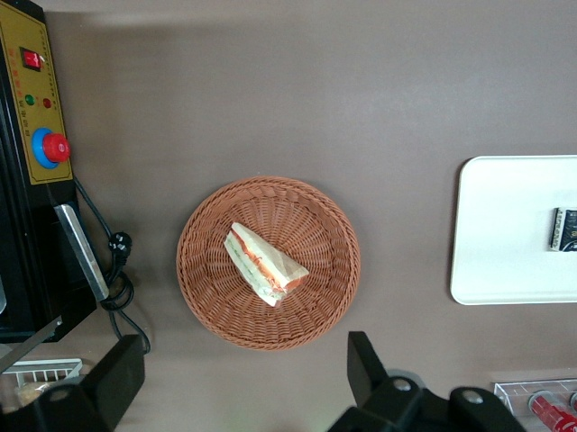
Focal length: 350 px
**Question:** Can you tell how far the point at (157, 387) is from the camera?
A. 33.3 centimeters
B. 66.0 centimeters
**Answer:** B

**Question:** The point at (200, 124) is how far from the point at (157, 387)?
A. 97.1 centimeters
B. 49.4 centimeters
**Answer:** B

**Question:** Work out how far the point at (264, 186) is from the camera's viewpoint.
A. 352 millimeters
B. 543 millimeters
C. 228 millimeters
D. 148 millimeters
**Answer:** B

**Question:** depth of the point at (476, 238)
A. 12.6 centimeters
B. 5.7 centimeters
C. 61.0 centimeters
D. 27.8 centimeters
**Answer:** C

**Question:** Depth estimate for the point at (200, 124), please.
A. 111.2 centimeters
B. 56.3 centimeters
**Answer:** B

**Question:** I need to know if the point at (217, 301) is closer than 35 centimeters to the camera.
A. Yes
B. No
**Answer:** B

